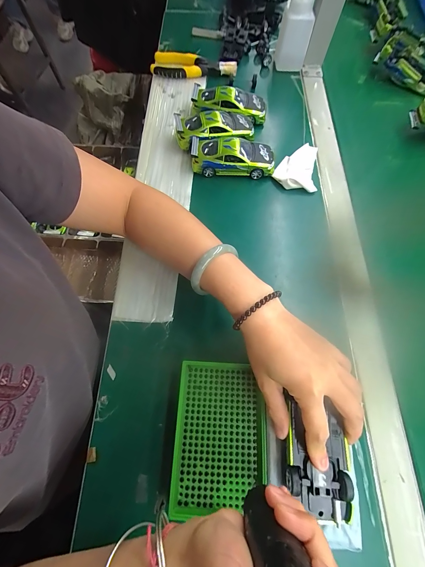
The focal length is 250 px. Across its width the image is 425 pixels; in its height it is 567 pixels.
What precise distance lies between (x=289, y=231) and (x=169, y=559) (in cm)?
35.3

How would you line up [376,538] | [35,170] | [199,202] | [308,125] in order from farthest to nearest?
[308,125] > [199,202] > [376,538] > [35,170]

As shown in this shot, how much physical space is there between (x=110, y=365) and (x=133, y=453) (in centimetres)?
9.6

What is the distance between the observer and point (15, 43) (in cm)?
169.0

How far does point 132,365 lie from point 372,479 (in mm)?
285

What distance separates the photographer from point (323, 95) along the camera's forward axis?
0.490 m

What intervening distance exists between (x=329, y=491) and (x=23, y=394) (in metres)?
0.258

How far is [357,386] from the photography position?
8.68 inches

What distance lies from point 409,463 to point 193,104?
22.89 inches

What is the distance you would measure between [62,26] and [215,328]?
2.665 metres

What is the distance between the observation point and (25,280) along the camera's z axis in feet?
0.648

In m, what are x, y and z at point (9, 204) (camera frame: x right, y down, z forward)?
(-0.166, -0.065, 0.202)

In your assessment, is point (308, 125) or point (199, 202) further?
point (308, 125)

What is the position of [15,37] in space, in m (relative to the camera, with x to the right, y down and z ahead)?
(-1.355, -1.693, 1.691)

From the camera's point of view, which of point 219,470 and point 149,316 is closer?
point 219,470

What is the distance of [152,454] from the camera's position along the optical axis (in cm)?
26.0

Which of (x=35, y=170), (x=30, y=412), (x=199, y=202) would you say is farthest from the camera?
(x=199, y=202)

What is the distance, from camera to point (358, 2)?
62.3cm

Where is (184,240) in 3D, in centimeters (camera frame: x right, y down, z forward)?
(-3.1, -4.7, 26.9)

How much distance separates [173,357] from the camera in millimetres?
301

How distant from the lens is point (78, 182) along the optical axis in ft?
0.800

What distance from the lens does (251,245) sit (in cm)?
35.0

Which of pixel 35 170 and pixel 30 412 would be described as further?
pixel 35 170
